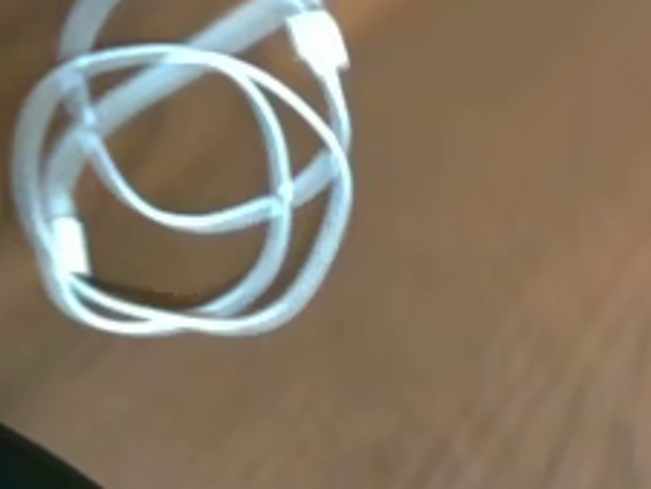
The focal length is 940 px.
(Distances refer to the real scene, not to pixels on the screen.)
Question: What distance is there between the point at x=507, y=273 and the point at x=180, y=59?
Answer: 12.8 cm

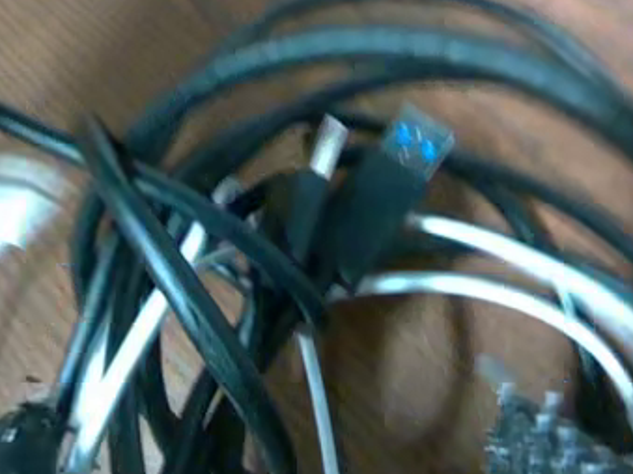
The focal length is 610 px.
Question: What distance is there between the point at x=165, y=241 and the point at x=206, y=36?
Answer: 11.9 cm

